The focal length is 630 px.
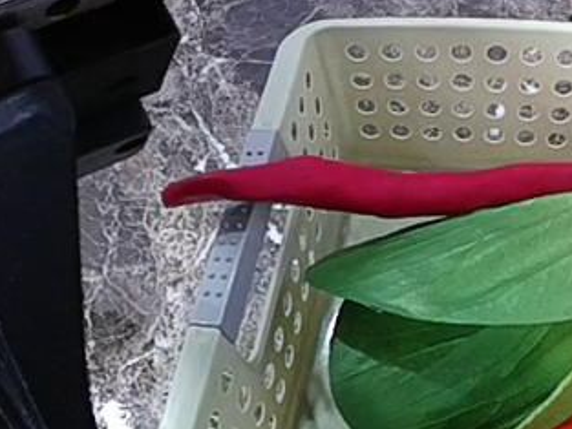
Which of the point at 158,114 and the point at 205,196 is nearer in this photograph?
the point at 205,196

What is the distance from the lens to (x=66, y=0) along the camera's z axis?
0.093 m

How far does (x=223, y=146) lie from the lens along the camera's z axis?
349 mm

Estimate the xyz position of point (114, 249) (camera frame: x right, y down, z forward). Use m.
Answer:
(-0.091, 0.018, 0.322)

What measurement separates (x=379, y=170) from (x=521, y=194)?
5.7 centimetres

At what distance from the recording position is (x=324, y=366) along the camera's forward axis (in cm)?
25.6

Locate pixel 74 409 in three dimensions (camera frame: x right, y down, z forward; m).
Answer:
(-0.031, 0.029, 0.085)

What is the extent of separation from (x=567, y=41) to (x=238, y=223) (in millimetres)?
152

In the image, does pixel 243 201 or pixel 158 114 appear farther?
pixel 158 114

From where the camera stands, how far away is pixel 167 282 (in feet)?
0.992

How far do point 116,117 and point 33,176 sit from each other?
2.10 inches

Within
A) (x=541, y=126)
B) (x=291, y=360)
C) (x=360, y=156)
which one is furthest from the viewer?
(x=360, y=156)

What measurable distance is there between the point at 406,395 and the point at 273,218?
0.254 ft

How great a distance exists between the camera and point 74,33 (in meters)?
0.101

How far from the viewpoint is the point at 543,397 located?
0.623ft

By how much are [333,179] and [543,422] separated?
0.105 meters

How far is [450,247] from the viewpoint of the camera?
0.197 meters

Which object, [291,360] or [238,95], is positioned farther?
[238,95]

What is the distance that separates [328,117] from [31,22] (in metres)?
0.201

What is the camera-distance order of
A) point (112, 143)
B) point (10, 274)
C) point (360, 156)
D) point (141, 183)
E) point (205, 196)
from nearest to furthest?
1. point (10, 274)
2. point (112, 143)
3. point (205, 196)
4. point (360, 156)
5. point (141, 183)

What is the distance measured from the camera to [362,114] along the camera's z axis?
0.291 metres

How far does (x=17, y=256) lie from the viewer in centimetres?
7.9

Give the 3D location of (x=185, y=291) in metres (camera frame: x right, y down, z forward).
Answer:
(-0.048, 0.037, 0.296)
